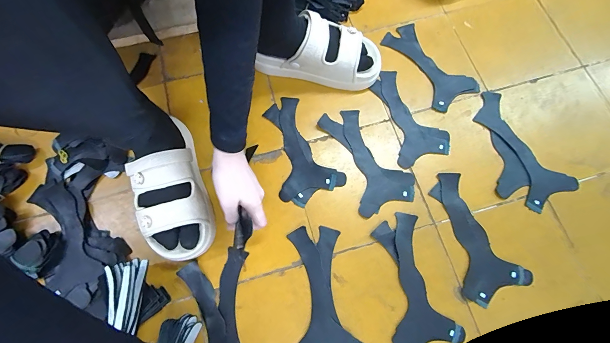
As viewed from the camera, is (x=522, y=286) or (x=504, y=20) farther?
(x=504, y=20)

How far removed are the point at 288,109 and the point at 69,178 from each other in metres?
0.409

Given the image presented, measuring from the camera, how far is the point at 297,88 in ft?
1.831

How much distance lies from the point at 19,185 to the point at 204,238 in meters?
0.356

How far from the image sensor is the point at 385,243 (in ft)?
1.529

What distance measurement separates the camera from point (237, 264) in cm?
46.1

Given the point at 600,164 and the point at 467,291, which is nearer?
the point at 467,291

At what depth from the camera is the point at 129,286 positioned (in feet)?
1.329

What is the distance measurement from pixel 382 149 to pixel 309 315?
30.4 cm

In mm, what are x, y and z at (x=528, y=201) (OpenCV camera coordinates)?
(376, 51, 478)

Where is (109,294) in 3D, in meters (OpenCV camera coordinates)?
(-0.276, 0.173, 0.404)

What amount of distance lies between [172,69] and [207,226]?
32.7cm

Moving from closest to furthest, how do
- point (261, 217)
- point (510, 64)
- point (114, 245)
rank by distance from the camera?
1. point (261, 217)
2. point (114, 245)
3. point (510, 64)

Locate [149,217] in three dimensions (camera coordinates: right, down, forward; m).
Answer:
(-0.230, 0.068, 0.420)

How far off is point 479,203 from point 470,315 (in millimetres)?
178

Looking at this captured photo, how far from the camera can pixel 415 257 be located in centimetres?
45.4

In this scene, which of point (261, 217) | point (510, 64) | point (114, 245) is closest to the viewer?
point (261, 217)

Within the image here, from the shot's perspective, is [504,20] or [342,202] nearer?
[342,202]

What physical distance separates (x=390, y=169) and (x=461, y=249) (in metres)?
0.169

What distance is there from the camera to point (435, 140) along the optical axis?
0.518 m

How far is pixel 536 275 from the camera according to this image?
1.458ft

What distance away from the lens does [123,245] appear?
0.474 meters

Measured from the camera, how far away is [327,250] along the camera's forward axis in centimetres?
46.8
